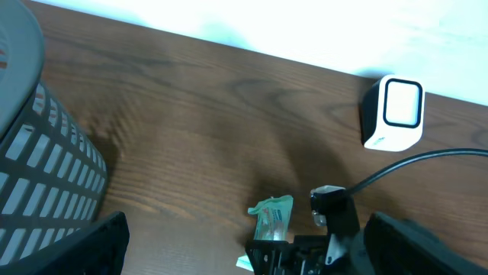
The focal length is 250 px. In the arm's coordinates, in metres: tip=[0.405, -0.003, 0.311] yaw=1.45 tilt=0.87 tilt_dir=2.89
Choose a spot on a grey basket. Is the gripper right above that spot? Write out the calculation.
Grey basket: at (53, 168)
Spot straight below the gripper: (213, 238)
Gap right in the image ≈ -0.156 m
Gap up in the image ≈ 0.055 m
Image right, in the arm's axes = (cos(yaw), sin(yaw)) = (cos(1.45), sin(1.45)) = (0.121, 0.993)
Image up, in the arm's axes = (-sin(yaw), cos(yaw)) = (-0.993, 0.121)
Move = gap right × image right + gap up × image up = -0.156 × (0.121, 0.993) + 0.055 × (-0.993, 0.121) = (-0.073, -0.148) m
Goal = tip + move = (0.405, -0.003) + (-0.073, -0.148) = (0.332, -0.151) m
Length of the move = √((-0.073)² + (-0.148)²) = 0.165 m
Lined up (within 0.02 m)? 0.165 ≥ 0.02, so no
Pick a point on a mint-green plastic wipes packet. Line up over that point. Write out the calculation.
Mint-green plastic wipes packet: at (271, 210)
Spot straight below the gripper: (213, 238)
Gap right in the image ≈ 0.085 m
Gap up in the image ≈ 0.040 m
Image right, in the arm's axes = (cos(yaw), sin(yaw)) = (cos(1.45), sin(1.45)) = (0.121, 0.993)
Image up, in the arm's axes = (-sin(yaw), cos(yaw)) = (-0.993, 0.121)
Move = gap right × image right + gap up × image up = 0.085 × (0.121, 0.993) + 0.040 × (-0.993, 0.121) = (-0.029, 0.089) m
Goal = tip + move = (0.405, -0.003) + (-0.029, 0.089) = (0.376, 0.086) m
Length of the move = √((-0.029)² + 0.089²) = 0.094 m
Lined up before the move (within 0.02 m)? 0.094 ≥ 0.02, so no
